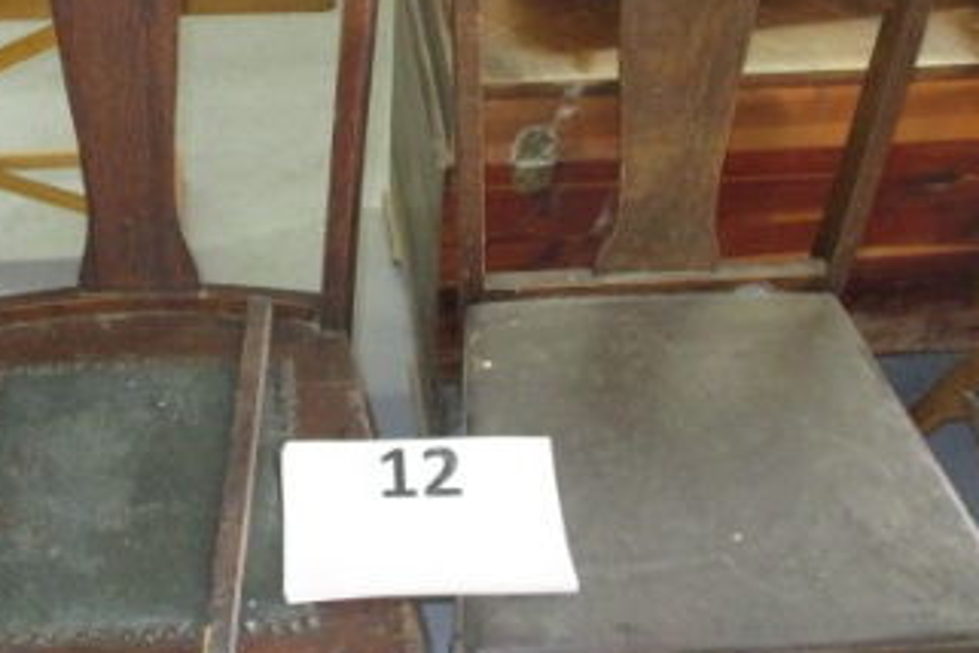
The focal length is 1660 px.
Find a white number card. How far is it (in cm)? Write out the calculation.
Pixel: (422, 520)
Edge pixels: (285, 517), (559, 520)
Apparent size = √((559 − 285)² + (520 − 517)²) = 274 px
Actual size ≈ 19.8 cm
Distance = focal length × actual size / apparent size = 1660 × 19.8 / 274 = 120.0 cm
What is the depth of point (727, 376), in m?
1.341
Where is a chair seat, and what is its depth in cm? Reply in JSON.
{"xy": [83, 553], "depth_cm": 119.2}
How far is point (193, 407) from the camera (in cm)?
130.5
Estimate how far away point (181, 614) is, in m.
1.156
